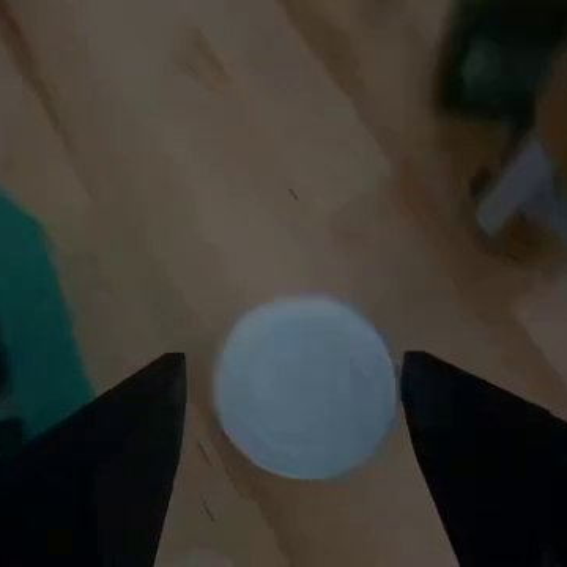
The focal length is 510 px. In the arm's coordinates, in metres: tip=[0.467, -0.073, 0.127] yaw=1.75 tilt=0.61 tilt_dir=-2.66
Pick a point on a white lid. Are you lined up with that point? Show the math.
White lid: at (306, 386)
Where the gripper would land if it went straight down: (307, 381)
Offset right in the picture ≈ 0.000 m
Offset up in the picture ≈ -0.001 m
Picture right, in the arm's axes = (cos(yaw), sin(yaw)) = (cos(1.75), sin(1.75)) = (-0.178, 0.984)
Picture up, in the arm's axes = (-sin(yaw), cos(yaw)) = (-0.984, -0.178)
Move = offset right × picture right + offset up × picture up = 0.000 × (-0.178, 0.984) + (-0.001) × (-0.984, -0.178) = (0.001, 0.000) m
Goal = tip + move = (0.467, -0.073) + (0.001, 0.000) = (0.468, -0.073) m
Length of the move = √(0.001² + 0.000²) = 0.001 m
Lined up (within 0.02 m)? 0.001 < 0.02, so yes
